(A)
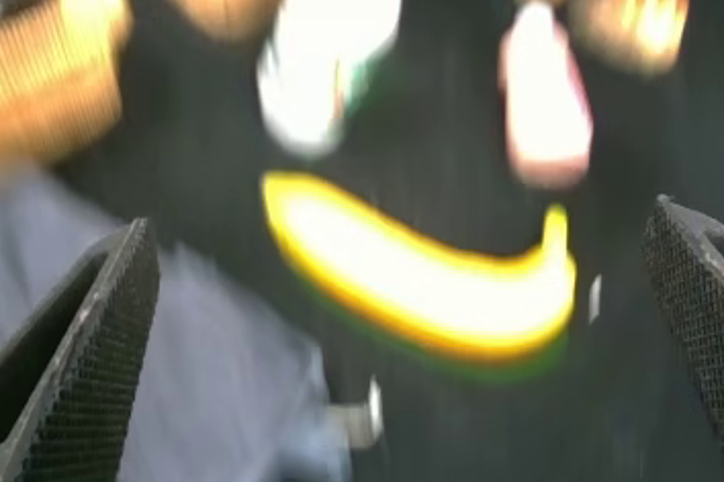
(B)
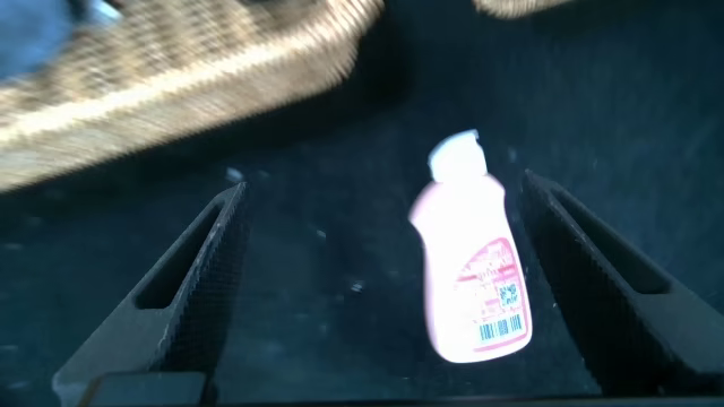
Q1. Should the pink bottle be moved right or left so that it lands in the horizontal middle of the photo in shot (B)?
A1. left

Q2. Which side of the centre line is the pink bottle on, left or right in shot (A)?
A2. right

